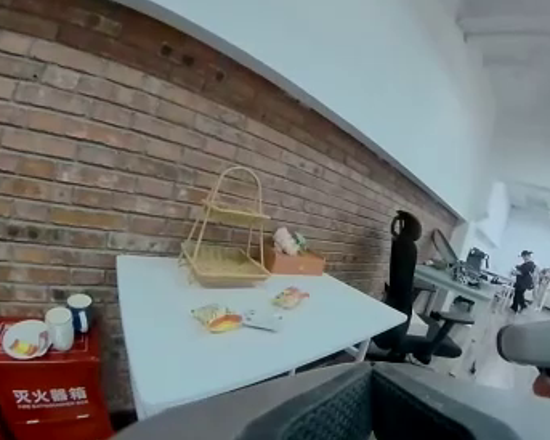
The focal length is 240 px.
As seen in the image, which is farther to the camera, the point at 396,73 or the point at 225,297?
the point at 396,73

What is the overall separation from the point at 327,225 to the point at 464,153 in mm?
1687

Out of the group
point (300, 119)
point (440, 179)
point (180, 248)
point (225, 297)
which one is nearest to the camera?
point (225, 297)

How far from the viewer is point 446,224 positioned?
2281 mm

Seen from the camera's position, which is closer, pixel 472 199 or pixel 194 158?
pixel 194 158

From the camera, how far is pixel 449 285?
157.2 centimetres

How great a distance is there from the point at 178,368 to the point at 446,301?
3284mm

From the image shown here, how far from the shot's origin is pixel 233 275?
0.681m

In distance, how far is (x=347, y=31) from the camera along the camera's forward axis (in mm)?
847

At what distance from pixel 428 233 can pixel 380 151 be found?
134.6 cm

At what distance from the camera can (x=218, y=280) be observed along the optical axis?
68.4cm

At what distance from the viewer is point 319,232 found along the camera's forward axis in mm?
1229

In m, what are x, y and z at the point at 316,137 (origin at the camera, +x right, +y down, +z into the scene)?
(0.173, -0.378, 1.082)

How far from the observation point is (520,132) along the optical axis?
189.6 cm

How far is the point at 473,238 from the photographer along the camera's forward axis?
249.8cm

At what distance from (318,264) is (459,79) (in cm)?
189.0

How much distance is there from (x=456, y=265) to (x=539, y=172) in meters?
1.727

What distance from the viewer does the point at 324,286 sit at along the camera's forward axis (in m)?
0.900

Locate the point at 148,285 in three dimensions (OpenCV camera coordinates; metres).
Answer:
(-0.333, 0.156, 0.627)

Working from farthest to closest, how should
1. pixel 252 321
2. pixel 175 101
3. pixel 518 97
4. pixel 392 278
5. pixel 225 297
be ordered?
pixel 518 97
pixel 392 278
pixel 175 101
pixel 225 297
pixel 252 321

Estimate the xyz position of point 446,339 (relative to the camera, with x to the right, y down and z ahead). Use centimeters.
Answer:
(94.8, 70.2, 104.5)

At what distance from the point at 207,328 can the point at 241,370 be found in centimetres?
13.3

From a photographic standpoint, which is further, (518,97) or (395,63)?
(518,97)
